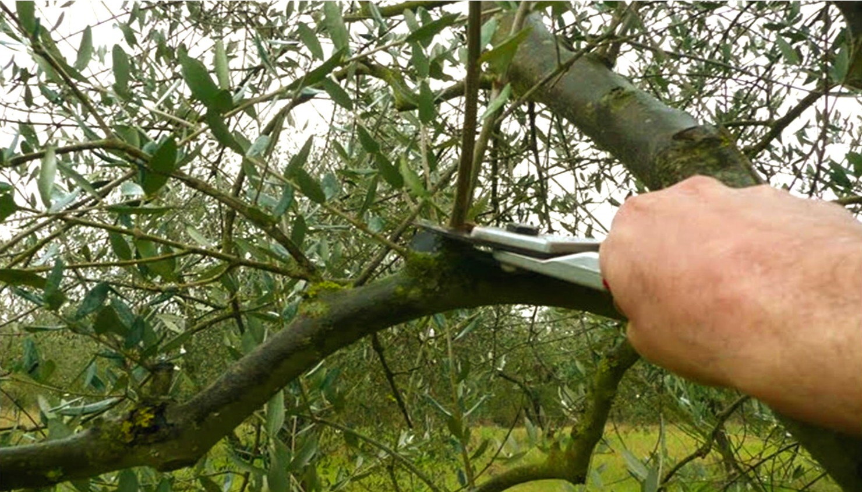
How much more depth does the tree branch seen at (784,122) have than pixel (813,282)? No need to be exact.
The depth of the tree branch seen at (784,122) minus the depth of pixel (813,282) comes out to 619 mm.
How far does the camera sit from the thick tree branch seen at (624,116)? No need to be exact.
In camera coordinates, the thick tree branch seen at (624,116) has a depth of 1281 mm.
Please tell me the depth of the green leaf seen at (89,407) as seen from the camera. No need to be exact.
Looking through the camera, the green leaf seen at (89,407) is about 1221 mm away.
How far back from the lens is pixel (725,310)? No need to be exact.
The photo places pixel (725,310) at a depth of 886 mm.
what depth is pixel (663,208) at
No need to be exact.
The camera is separated from pixel (663,208) by 958 mm.
